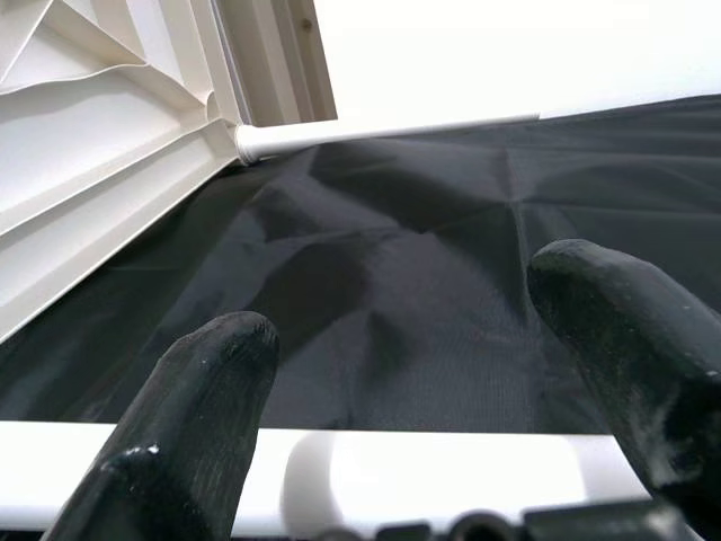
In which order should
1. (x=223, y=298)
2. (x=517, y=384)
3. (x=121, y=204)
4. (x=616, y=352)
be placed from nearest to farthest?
(x=616, y=352)
(x=517, y=384)
(x=223, y=298)
(x=121, y=204)

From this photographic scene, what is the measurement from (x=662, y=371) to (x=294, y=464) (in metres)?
0.097

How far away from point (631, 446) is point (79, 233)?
38.4cm

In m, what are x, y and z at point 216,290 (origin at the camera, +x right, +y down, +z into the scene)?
(-0.093, 0.016, 0.297)

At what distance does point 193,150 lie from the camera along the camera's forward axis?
20.15 inches

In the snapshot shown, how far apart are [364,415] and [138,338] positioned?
0.481 ft

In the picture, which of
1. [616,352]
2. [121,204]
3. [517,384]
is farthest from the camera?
[121,204]

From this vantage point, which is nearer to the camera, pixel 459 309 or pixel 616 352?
pixel 616 352

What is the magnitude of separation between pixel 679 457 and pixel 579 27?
22.96 inches

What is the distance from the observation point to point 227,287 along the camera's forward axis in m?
0.299

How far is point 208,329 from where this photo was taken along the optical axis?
85 millimetres

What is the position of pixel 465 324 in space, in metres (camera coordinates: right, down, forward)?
(0.055, 0.031, 0.239)

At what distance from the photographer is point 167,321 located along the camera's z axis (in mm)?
271

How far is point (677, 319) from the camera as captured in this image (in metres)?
0.063

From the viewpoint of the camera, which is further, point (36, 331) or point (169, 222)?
point (169, 222)

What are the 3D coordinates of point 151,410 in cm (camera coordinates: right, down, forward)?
(-2.9, 2.0, 6.3)

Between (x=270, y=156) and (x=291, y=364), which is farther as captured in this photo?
(x=270, y=156)

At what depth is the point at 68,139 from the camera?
33.6 cm

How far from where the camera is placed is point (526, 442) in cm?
11.9

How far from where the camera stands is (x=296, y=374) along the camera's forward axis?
0.219m

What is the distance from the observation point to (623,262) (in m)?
0.078

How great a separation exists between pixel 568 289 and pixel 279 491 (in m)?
0.092
